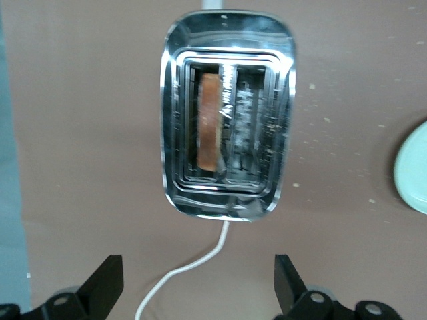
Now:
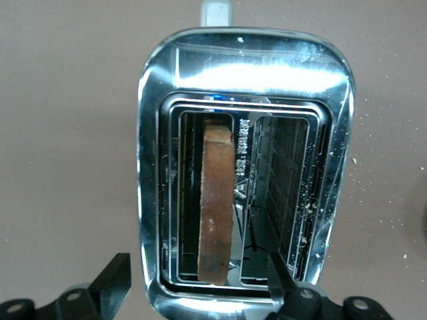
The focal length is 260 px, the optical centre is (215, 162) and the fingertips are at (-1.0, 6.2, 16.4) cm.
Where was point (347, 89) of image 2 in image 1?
[290, 46]
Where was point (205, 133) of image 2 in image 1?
[203, 76]
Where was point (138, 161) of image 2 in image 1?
[161, 96]
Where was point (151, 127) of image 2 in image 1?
[171, 72]
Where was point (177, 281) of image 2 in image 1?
[186, 180]
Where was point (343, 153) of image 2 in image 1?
[290, 87]
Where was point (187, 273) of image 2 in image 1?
[193, 176]
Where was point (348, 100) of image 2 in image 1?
[291, 52]
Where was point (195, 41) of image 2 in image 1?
[197, 18]
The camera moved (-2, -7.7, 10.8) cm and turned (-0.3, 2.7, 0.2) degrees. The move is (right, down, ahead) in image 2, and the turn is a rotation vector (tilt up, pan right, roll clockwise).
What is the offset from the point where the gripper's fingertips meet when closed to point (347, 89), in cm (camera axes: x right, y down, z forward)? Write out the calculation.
Match in image 1: (290, 46)
Lens distortion: small
Corrected for the turn = (290, 46) rotated by (0.3, -2.7, -0.2) degrees = (277, 46)
Shift in x = 277 − 347 = -70 px
Pixels from centre = 277 − 215 = 62 px
Depth = (focal length × move right − pixels from centre × move ahead) / shift = (260 × (-2) − 62 × 10.8) / (-70) = (-520 − 669.6) / (-70) = -1189.6 / (-70) = 17.0 cm
Right of the camera ≈ 8.8 cm
Down from the camera ≈ -4.8 cm
Offset = (right, down, depth) − fingertips = (8.8, -4.8, 17.0) − (-1.0, 6.2, 16.4) = (9.8, -11.0, 0.6) cm
Between the fingers? no
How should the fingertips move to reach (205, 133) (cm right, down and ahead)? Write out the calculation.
Match in image 1: (203, 76)
Lens distortion: small
Corrected for the turn = (203, 76) rotated by (0.3, -2.7, -0.2) degrees = (190, 74)
Shift in y = 74 − 133 = -59 px
Pixels from centre = 74 − 162 = -88 px
Depth = (focal length × move down − pixels from centre × move ahead) / shift = (260 × (-7.7) − (-88) × 10.8) / (-59) = (-2002 − (-950.4)) / (-59) = -1051.6 / (-59) = 17.8 cm
Right of the camera = (x − centre x) × depth / focal length = (205 − 215) × 17.8 / 260 = -0.7 cm
Down from the camera = (y − centre y) × depth / focal length = (133 − 162) × 17.8 / 260 = -2.0 cm
Offset = (right, down, depth) − fingertips = (-0.7, -2.0, 17.8) − (-1.0, 6.2, 16.4) = (0.3, -8.2, 1.4) cm
Between the fingers? no
